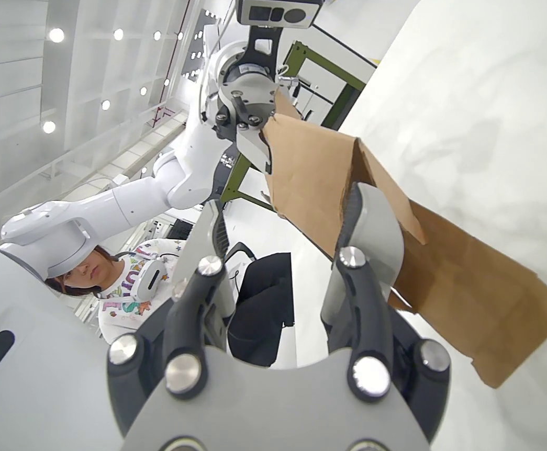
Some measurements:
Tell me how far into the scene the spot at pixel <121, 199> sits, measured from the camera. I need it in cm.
50.1 cm
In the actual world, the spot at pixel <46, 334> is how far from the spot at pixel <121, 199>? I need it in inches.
10.0 in
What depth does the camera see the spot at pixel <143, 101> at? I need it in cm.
538.8 cm
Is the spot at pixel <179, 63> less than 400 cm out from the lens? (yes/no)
no
